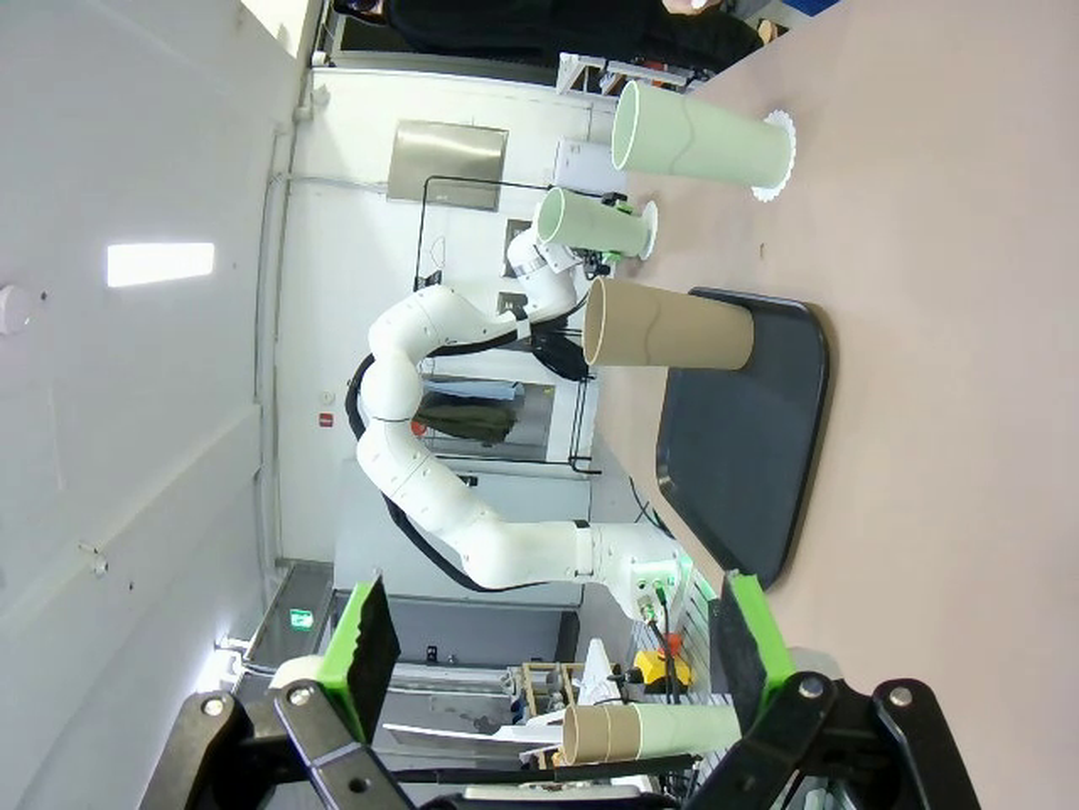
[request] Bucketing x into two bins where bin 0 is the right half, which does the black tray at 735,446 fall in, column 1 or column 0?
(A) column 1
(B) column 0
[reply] B
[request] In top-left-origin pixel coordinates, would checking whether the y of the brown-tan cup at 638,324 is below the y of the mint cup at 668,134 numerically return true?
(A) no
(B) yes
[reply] A
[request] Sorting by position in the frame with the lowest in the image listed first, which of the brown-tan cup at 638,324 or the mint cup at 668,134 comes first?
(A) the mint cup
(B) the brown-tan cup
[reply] B
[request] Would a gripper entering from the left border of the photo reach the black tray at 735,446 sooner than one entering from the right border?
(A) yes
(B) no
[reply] B
